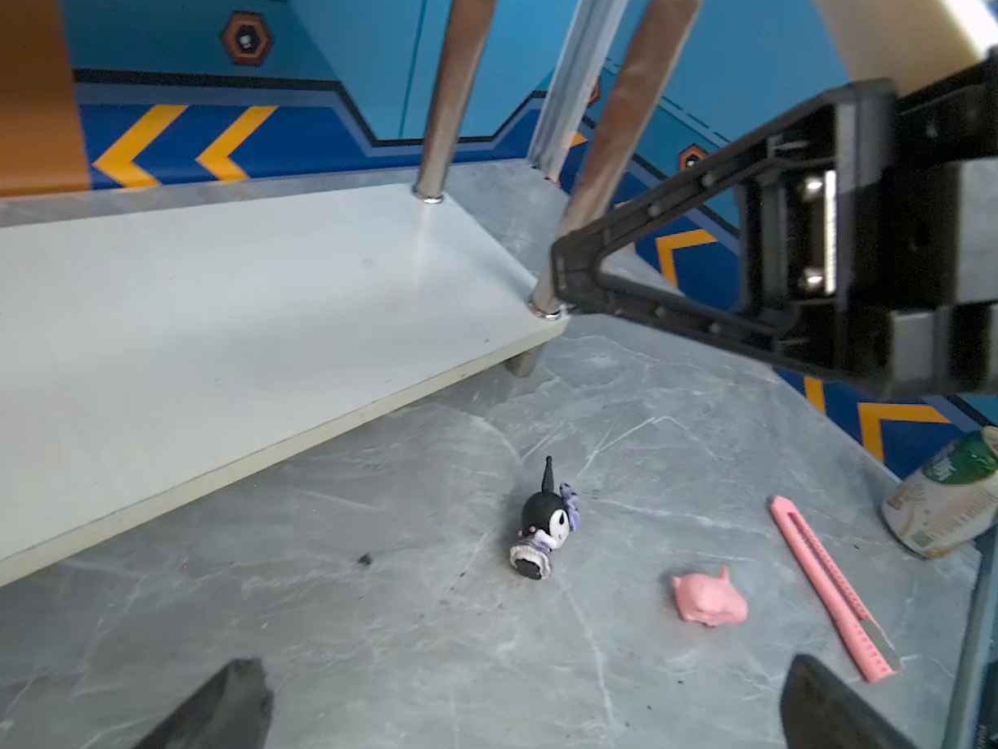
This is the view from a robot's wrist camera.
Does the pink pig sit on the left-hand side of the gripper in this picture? No
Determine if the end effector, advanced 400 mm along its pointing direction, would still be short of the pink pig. No
